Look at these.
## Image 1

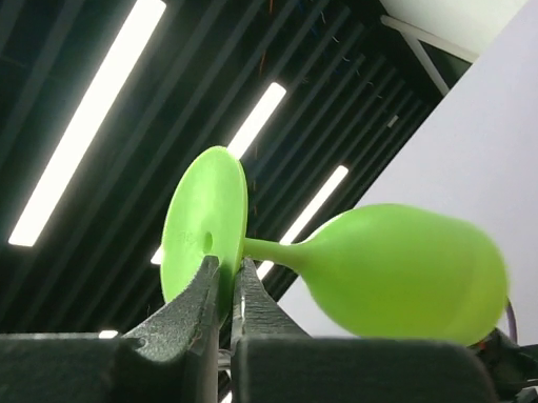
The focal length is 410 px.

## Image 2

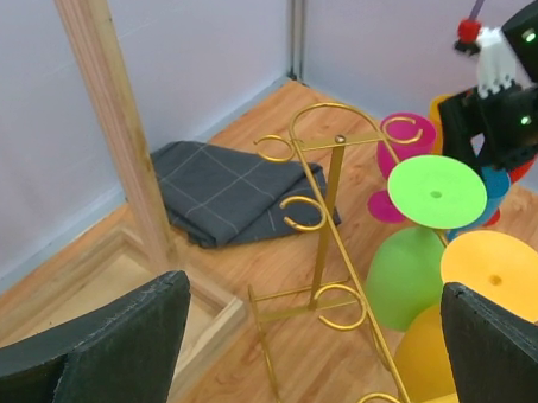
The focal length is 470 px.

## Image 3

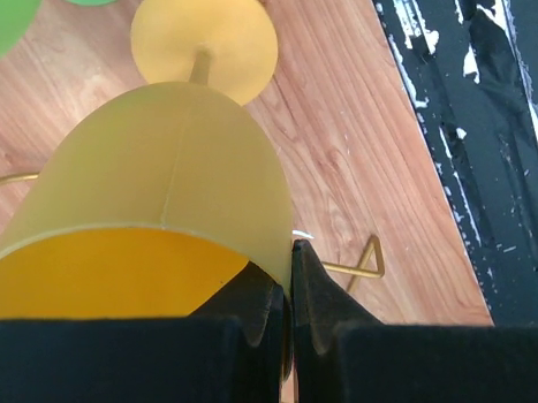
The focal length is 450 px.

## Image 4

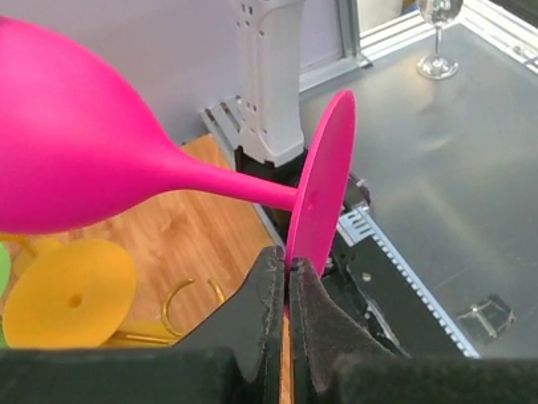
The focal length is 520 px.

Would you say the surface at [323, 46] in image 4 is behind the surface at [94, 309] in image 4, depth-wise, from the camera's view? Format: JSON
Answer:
{"value": true}
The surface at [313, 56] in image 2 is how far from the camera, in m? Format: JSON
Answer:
{"value_m": 1.03}
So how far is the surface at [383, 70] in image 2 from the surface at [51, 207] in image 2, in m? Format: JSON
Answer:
{"value_m": 0.66}
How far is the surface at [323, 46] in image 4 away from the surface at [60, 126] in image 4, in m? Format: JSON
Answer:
{"value_m": 0.81}
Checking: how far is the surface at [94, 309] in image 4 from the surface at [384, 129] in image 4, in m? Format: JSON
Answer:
{"value_m": 0.61}
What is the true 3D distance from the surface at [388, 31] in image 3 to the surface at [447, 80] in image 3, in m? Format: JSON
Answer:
{"value_m": 0.05}
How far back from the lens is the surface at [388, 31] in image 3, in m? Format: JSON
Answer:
{"value_m": 0.24}
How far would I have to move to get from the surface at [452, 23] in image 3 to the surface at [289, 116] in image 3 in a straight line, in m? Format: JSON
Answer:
{"value_m": 0.11}
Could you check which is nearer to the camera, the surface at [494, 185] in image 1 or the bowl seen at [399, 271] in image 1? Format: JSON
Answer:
{"value": "bowl seen at [399, 271] in image 1"}
